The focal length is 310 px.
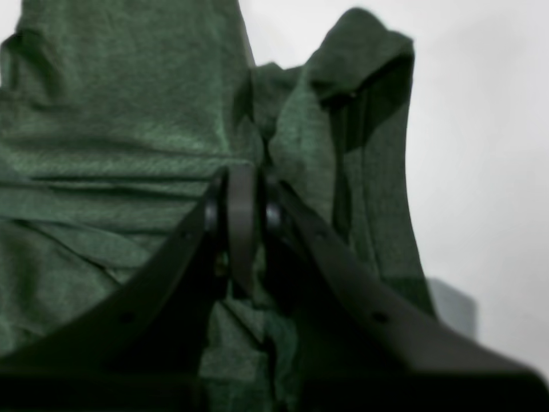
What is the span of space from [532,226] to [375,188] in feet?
0.21

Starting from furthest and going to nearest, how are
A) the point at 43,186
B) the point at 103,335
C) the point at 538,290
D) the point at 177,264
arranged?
the point at 43,186 > the point at 538,290 > the point at 177,264 > the point at 103,335

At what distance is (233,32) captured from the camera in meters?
0.16

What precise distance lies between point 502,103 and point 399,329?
128 millimetres

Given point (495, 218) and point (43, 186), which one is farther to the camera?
point (43, 186)

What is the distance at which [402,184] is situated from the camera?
0.14 meters

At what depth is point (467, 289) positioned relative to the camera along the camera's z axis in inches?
5.48

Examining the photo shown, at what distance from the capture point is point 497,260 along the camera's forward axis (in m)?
0.14

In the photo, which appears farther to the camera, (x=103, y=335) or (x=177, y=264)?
(x=177, y=264)

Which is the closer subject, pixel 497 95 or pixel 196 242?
pixel 196 242

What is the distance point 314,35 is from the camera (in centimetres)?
16.0

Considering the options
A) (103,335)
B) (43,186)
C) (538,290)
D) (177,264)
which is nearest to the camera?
(103,335)

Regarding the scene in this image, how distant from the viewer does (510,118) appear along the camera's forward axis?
5.26 inches

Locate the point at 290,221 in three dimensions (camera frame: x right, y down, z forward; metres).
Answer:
(0.005, 0.004, 0.092)

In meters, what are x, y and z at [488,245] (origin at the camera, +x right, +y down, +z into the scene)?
(0.093, 0.017, 0.137)

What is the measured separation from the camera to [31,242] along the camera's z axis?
205mm

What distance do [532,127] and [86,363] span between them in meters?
0.17

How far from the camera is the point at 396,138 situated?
0.466 ft

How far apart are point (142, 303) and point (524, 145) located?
15.6 cm

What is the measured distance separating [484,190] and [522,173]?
0.051 feet

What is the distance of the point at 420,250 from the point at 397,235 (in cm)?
1.3

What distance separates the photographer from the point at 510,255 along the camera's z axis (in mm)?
134

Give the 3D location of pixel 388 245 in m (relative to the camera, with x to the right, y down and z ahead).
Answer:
(0.051, 0.018, 0.142)
